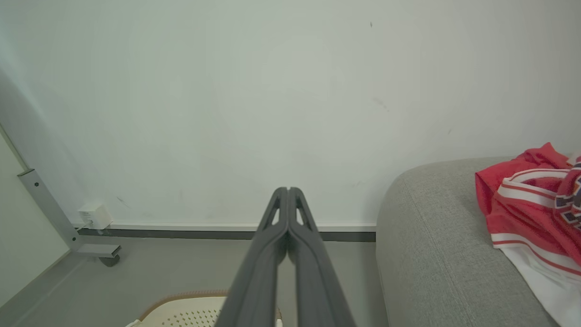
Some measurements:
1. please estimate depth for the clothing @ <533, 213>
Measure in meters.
0.207 m.
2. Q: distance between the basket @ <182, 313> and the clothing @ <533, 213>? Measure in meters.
0.612 m.
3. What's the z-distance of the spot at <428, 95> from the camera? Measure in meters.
0.527 m.
